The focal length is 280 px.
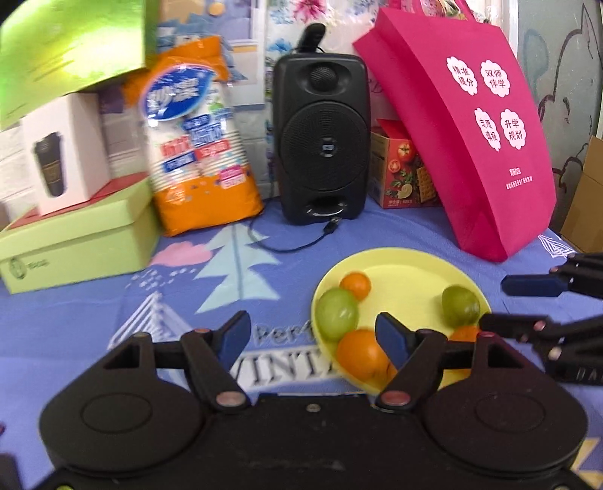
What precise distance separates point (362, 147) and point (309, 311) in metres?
0.22

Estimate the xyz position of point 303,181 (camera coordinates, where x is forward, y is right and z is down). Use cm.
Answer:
(35.4, -1.0, -8.6)

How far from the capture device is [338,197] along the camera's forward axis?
386 millimetres

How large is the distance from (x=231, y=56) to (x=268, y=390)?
431mm

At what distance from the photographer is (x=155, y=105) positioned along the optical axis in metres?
0.28

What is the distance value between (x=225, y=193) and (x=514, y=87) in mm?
541

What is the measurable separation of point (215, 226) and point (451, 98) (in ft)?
1.23

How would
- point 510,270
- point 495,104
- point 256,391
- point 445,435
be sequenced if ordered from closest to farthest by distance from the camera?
point 445,435, point 256,391, point 510,270, point 495,104

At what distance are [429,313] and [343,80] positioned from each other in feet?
0.94

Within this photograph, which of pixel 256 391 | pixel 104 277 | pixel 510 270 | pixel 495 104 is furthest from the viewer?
pixel 495 104

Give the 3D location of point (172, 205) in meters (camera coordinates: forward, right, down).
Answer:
(0.336, -0.184, -0.058)

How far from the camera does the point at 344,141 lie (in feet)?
1.10

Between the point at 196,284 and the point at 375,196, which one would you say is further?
the point at 375,196

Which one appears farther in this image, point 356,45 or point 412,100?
point 356,45

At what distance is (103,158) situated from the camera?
0.32 metres

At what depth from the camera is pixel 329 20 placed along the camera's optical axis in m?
0.34

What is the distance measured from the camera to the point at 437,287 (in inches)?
11.61

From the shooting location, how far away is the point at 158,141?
0.30m

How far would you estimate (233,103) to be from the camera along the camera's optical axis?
38.3cm

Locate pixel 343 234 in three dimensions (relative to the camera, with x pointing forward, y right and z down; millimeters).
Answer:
(370, 41, -19)

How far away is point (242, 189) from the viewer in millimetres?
371

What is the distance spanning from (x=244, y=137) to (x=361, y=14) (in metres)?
0.30
